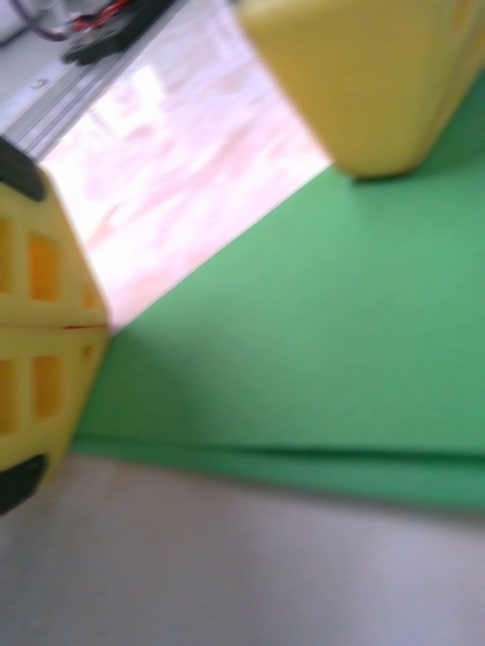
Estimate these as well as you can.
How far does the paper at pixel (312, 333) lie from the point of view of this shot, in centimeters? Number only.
6.8
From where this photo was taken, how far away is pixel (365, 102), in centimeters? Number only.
6.9
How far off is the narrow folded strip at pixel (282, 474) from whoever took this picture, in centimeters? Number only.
5.6
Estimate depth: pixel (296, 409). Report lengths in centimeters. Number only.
6.1
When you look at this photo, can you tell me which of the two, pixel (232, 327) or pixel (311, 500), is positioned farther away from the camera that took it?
pixel (232, 327)
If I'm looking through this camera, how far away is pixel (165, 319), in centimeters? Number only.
8.6
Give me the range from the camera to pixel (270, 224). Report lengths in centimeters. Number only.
9.0
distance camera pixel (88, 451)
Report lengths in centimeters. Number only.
7.3
